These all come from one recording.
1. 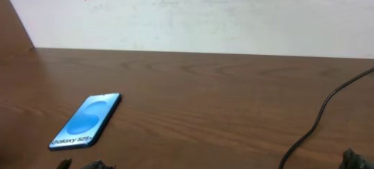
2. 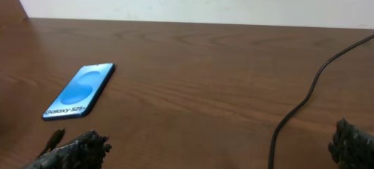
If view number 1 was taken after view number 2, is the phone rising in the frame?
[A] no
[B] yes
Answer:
[A] no
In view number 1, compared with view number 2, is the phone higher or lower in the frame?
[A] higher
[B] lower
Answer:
[B] lower
